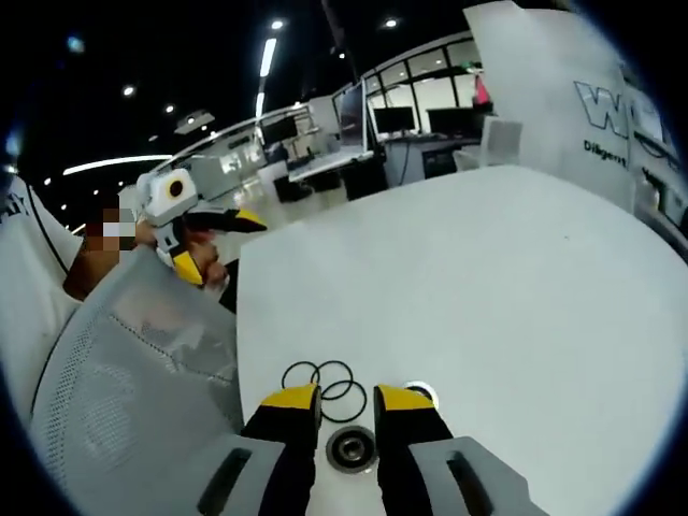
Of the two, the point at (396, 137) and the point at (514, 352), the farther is the point at (396, 137).
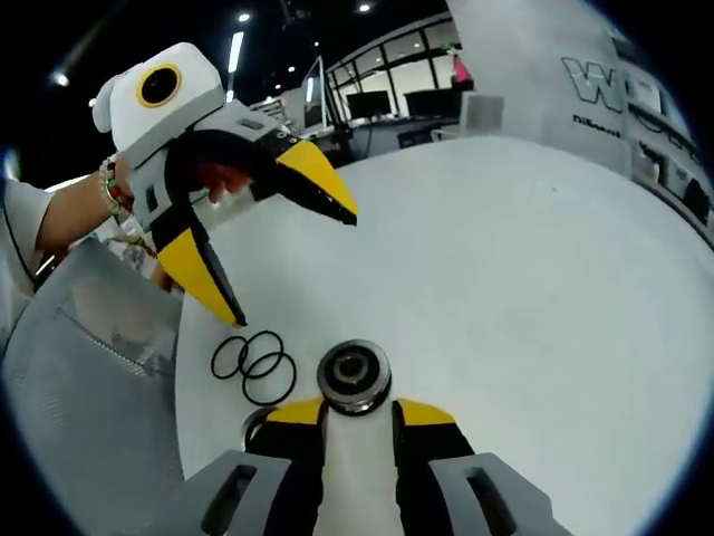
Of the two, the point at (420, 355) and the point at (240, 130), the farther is the point at (420, 355).
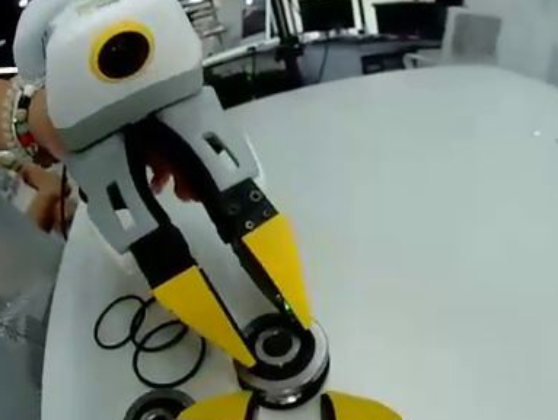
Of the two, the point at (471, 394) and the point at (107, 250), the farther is the point at (107, 250).
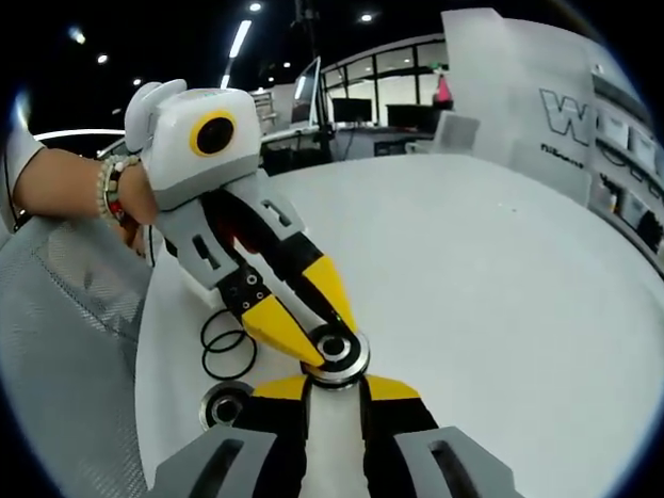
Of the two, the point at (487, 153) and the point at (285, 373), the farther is the point at (487, 153).
